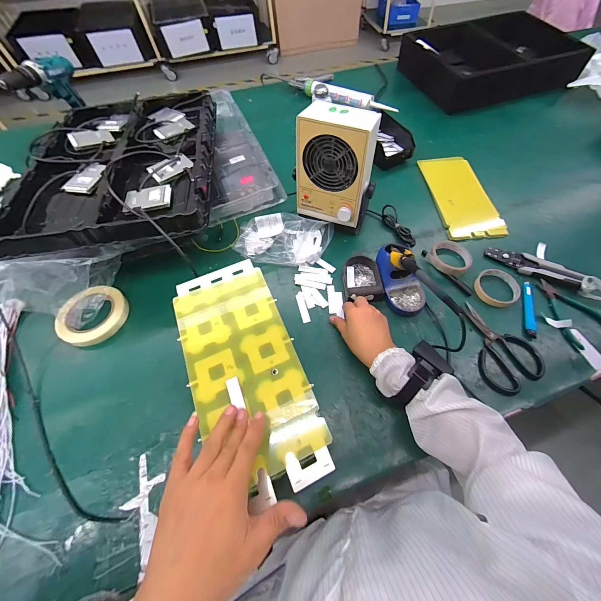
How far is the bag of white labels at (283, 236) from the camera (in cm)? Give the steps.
Opposite edges: (240, 232), (329, 243)
Real size across the view ≈ 20.3 cm
Size in the image = √((329 - 240)² + (243 - 232)²) = 90 px
Focal length ≈ 300 px
Distance = focal length · real size / size in the image = 300 · 20.3 / 90 = 67.7 cm
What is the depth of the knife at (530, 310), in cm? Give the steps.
Opposite edges: (528, 281), (530, 338)
Real size across the view ≈ 11.4 cm
Size in the image = √((530 - 528)² + (338 - 281)²) = 57 px
Distance = focal length · real size / size in the image = 300 · 11.4 / 57 = 60.0 cm
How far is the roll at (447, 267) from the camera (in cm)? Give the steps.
Opposite edges: (432, 246), (468, 270)
Real size across the view ≈ 9.4 cm
Size in the image = √((468 - 432)² + (270 - 246)²) = 43 px
Distance = focal length · real size / size in the image = 300 · 9.4 / 43 = 65.6 cm
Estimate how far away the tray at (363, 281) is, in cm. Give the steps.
Opposite edges: (367, 257), (367, 301)
Real size across the view ≈ 9.4 cm
Size in the image = 301 - 257 = 44 px
Distance = focal length · real size / size in the image = 300 · 9.4 / 44 = 64.1 cm
